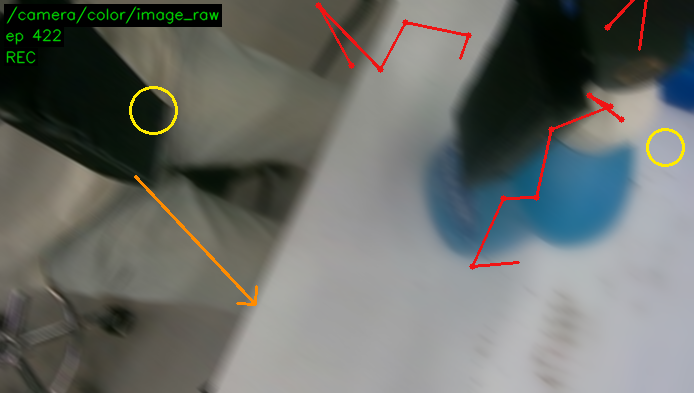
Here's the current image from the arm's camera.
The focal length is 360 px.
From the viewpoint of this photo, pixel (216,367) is 0.84m away.
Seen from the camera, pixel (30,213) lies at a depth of 0.34m.
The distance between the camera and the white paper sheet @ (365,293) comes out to 0.29m.
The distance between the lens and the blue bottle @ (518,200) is 0.16m.
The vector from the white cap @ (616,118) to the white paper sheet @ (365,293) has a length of 0.22m.
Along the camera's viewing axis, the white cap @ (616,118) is 0.11m out.
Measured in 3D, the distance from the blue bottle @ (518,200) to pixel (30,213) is 0.42m.
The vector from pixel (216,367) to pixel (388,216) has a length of 0.75m.
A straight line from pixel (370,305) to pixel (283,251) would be 0.08m long.
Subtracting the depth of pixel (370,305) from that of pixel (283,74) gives 0.18m.
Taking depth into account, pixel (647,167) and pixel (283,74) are 0.40m apart.
